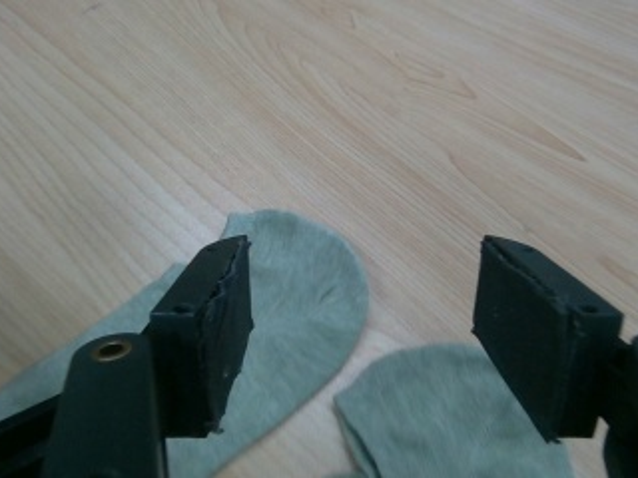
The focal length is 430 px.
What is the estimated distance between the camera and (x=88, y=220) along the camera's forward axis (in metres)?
0.216

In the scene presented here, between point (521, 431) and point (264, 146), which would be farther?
point (264, 146)

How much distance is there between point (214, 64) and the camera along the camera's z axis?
0.908 feet

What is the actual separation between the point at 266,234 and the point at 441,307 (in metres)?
0.086

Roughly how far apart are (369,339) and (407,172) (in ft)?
0.310

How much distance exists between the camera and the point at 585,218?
21.4 centimetres

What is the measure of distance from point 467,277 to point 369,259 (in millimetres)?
45

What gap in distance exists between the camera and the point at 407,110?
10.01 inches

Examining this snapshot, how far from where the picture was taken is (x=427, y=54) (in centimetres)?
28.1

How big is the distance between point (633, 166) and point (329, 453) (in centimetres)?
21.8

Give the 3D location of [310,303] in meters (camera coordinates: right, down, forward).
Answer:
(-0.004, 0.028, 0.191)

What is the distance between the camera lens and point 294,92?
26.3 centimetres

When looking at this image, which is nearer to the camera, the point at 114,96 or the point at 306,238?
the point at 306,238

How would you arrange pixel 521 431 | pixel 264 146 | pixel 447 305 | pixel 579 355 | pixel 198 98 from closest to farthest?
pixel 579 355 < pixel 521 431 < pixel 447 305 < pixel 264 146 < pixel 198 98

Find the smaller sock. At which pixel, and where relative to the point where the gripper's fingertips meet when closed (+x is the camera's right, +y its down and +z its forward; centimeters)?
[435,419], offset (3.3, 6.2, 5.1)

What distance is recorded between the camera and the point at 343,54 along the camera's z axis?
0.923ft

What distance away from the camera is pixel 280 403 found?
0.555 feet

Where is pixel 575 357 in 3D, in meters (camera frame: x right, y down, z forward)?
(0.041, 0.019, 0.069)

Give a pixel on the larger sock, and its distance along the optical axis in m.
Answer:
(306, 289), 0.194 m
